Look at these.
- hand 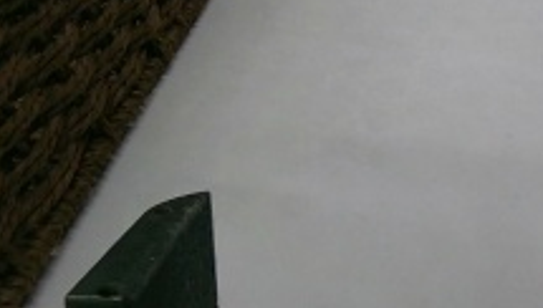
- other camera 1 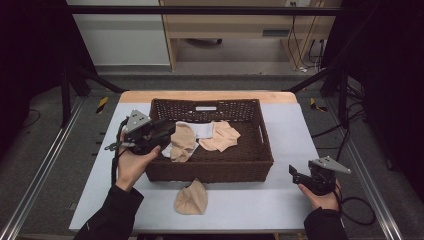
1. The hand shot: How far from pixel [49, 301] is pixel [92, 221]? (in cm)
About 2.9 cm.
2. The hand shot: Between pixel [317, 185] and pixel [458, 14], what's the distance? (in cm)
About 11.3 cm.
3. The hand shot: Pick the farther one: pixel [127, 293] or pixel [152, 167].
Pixel [152, 167].
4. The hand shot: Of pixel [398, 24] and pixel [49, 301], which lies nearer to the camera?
Pixel [49, 301].
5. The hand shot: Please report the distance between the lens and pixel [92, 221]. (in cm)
About 18.6 cm.
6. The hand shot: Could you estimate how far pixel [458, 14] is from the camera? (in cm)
About 23.9 cm.
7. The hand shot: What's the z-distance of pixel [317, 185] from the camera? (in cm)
About 18.4 cm.
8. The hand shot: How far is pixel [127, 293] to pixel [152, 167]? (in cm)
About 13.4 cm.
